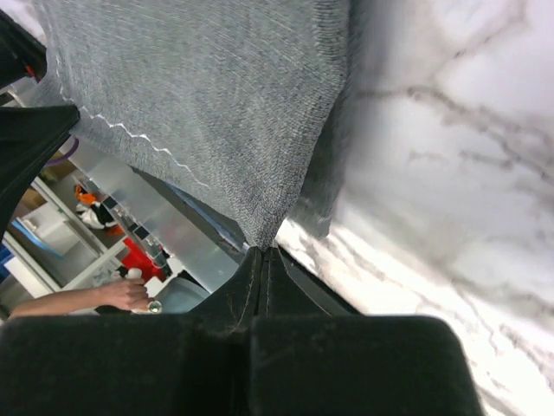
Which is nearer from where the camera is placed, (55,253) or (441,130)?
(441,130)

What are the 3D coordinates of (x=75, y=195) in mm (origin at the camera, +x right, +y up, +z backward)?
(-1308, 92, -2163)

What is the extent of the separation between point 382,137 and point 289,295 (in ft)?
0.25

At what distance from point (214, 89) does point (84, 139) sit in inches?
6.15

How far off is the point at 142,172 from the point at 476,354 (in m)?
0.40

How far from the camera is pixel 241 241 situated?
361 millimetres

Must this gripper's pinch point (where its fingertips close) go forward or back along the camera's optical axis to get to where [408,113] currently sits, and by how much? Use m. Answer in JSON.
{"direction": "back", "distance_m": 0.033}

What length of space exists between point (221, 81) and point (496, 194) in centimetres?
11.9

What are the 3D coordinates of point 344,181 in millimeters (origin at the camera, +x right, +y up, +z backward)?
(32, 14, -168)

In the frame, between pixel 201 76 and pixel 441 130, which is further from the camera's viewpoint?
pixel 201 76

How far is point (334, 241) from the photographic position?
21.8cm

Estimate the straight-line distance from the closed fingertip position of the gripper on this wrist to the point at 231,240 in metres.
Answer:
0.23

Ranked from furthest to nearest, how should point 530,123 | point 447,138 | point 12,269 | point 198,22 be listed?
point 12,269 → point 198,22 → point 447,138 → point 530,123

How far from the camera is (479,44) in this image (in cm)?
8.7

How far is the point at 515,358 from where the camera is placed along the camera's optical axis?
0.568ft

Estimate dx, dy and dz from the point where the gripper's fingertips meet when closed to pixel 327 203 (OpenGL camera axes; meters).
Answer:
(0.032, 0.023, -0.032)

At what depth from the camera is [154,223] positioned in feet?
2.22

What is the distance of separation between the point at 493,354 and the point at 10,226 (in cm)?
252.0

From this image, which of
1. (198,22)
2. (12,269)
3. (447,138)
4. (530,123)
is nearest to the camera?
(530,123)

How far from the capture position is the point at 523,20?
7.8 centimetres

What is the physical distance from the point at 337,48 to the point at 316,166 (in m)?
0.07

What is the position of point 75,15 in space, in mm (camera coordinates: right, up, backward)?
(-124, 118, -205)

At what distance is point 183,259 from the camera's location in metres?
0.75

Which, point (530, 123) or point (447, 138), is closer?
point (530, 123)

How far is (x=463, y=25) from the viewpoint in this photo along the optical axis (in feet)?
0.28

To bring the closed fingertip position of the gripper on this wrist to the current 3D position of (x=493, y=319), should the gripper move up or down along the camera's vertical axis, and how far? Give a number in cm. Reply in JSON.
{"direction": "down", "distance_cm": 3.3}

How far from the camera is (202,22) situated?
143 mm
